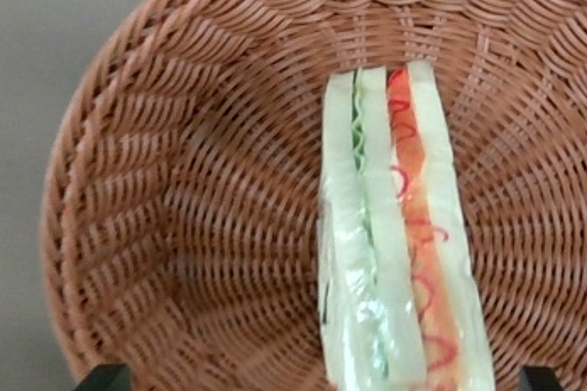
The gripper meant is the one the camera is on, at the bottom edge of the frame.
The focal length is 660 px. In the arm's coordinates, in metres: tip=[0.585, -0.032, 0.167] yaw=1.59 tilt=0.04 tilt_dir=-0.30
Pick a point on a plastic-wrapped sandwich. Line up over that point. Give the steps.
Plastic-wrapped sandwich: at (400, 261)
Spot straight below the gripper: (343, 287)
Offset right in the picture ≈ 0.019 m
Offset up in the picture ≈ 0.007 m
Picture right, in the arm's axes = (cos(yaw), sin(yaw)) = (cos(1.59), sin(1.59)) = (-0.019, 1.000)
Picture up, in the arm's axes = (-sin(yaw), cos(yaw)) = (-1.000, -0.019)
Move = offset right × picture right + offset up × picture up = 0.019 × (-0.019, 1.000) + 0.007 × (-1.000, -0.019) = (-0.007, 0.019) m
New position = tip + move = (0.585, -0.032) + (-0.007, 0.019) = (0.578, -0.013) m
Length of the move = √((-0.007)² + 0.019²) = 0.02025 m
Lined up already (within 0.02 m)? 0.02025 ≥ 0.02, so no
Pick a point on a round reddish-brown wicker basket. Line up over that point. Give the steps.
Round reddish-brown wicker basket: at (173, 193)
Spot straight below the gripper: (343, 287)
Offset right in the picture ≈ -0.088 m
Offset up in the picture ≈ 0.008 m
Picture right, in the arm's axes = (cos(yaw), sin(yaw)) = (cos(1.59), sin(1.59)) = (-0.019, 1.000)
Picture up, in the arm's axes = (-sin(yaw), cos(yaw)) = (-1.000, -0.019)
Move = offset right × picture right + offset up × picture up = -0.088 × (-0.019, 1.000) + 0.008 × (-1.000, -0.019) = (-0.006, -0.088) m
New position = tip + move = (0.585, -0.032) + (-0.006, -0.088) = (0.579, -0.120) m
Length of the move = √((-0.006)² + (-0.088)²) = 0.088 m
Lined up already (within 0.02 m)? 0.088 ≥ 0.02, so no
